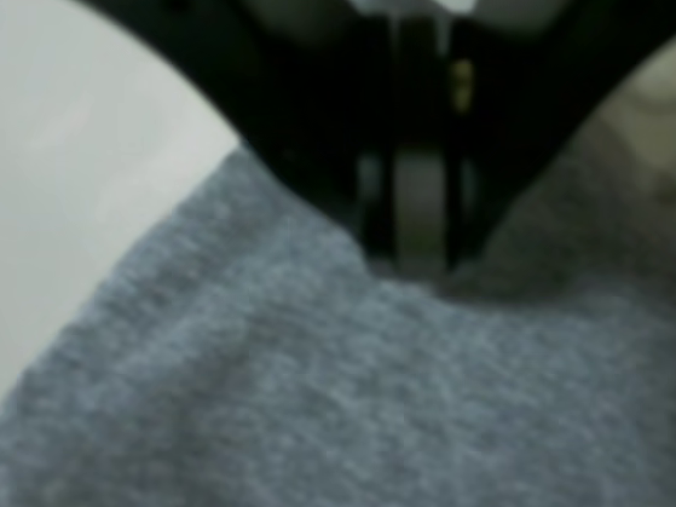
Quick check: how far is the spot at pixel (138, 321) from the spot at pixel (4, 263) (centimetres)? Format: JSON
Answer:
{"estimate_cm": 3}
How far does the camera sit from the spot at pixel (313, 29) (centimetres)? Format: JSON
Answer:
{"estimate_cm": 8}
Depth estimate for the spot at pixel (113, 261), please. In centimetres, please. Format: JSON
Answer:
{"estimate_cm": 15}
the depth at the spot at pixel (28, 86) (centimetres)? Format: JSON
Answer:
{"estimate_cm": 15}
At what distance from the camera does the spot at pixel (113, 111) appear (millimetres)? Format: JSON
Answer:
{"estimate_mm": 151}
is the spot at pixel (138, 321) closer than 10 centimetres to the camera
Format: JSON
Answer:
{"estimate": false}
